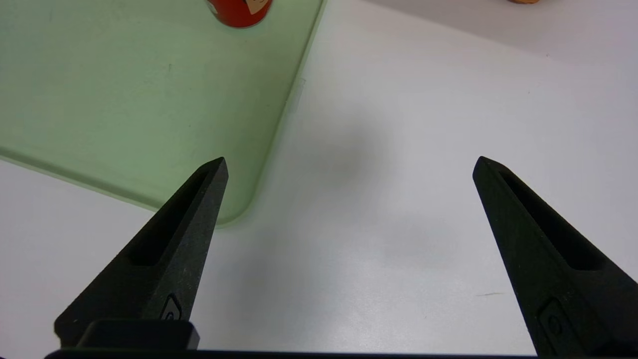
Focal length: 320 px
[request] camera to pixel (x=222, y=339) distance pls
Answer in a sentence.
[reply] It's roughly 246 mm from the lens.
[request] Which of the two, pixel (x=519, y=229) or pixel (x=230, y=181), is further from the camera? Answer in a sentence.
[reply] That's pixel (x=230, y=181).
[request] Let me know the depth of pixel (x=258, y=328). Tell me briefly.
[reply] Looks like 248 mm.
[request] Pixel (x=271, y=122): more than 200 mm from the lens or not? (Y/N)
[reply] Y
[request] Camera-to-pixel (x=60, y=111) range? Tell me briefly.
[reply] About 265 mm from the camera.
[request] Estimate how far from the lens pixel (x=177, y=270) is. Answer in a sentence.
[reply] Its depth is about 77 mm.
